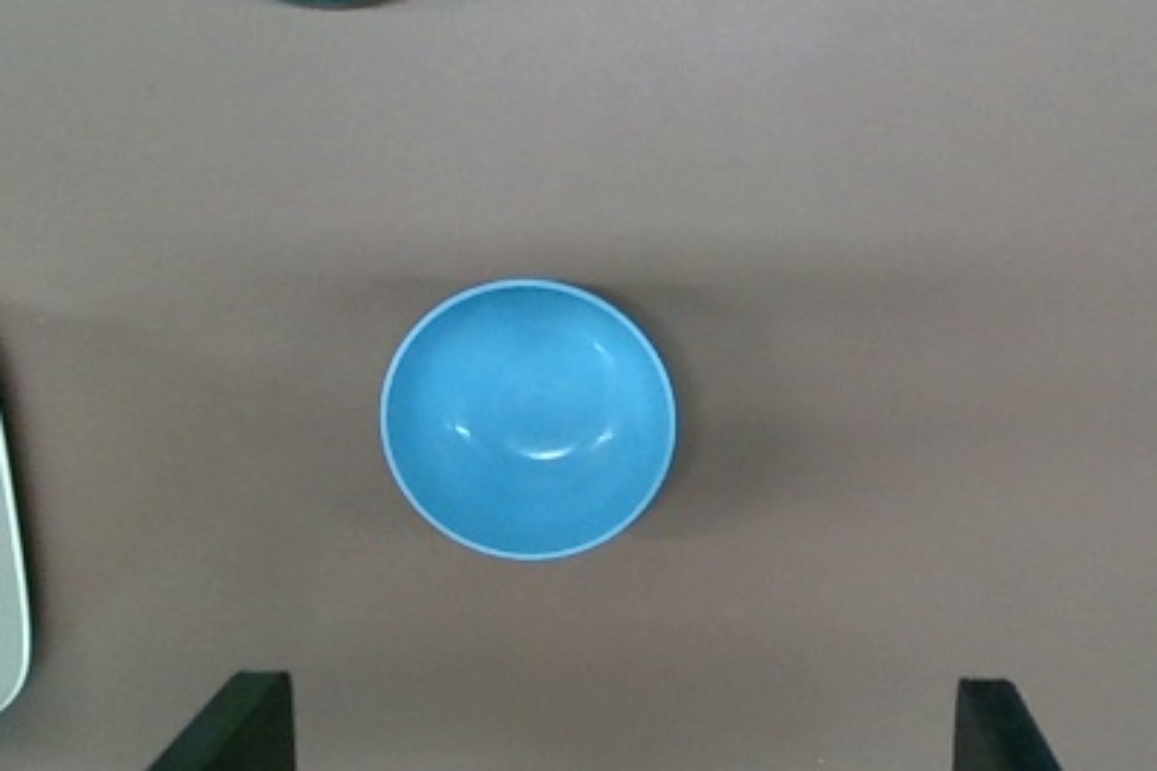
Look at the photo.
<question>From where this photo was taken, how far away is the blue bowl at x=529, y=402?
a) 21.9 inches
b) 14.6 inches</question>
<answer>a)</answer>
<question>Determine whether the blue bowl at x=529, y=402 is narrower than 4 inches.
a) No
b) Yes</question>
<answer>a)</answer>
